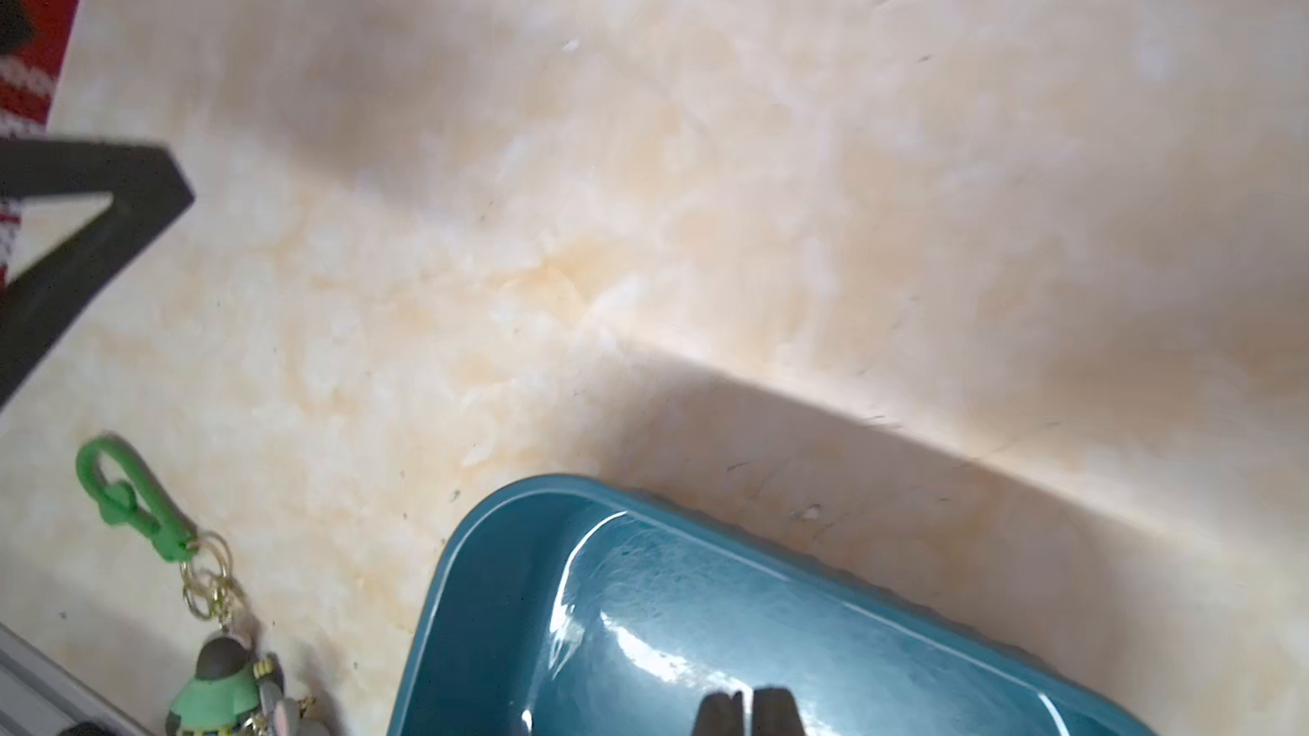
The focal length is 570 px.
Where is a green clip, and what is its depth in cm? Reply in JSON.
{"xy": [161, 522], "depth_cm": 30.2}
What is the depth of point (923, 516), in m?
0.22
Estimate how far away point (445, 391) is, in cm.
27.0
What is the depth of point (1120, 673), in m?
0.20
